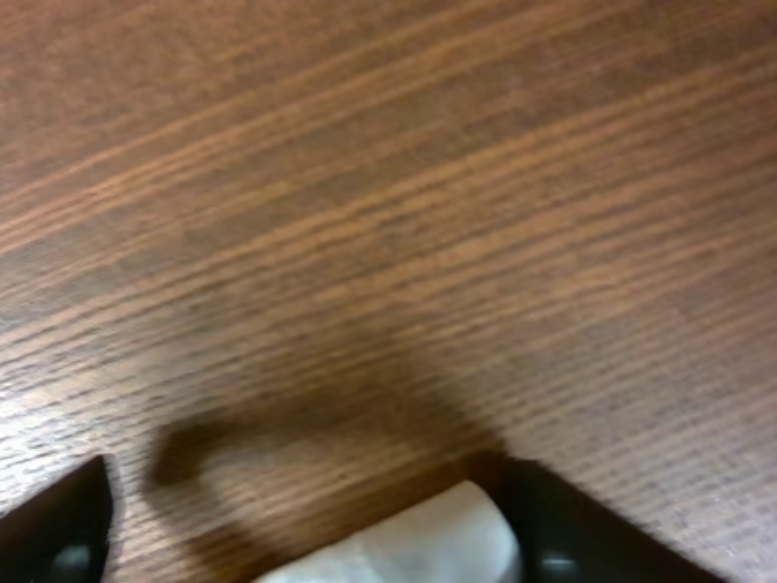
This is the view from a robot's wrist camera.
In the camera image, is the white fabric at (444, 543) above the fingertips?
No.

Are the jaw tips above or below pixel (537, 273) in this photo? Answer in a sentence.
In the photo, the jaw tips are below pixel (537, 273).

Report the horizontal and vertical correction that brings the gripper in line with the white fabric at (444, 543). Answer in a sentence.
The move is 0.021 m to the right and 0.005 m down.

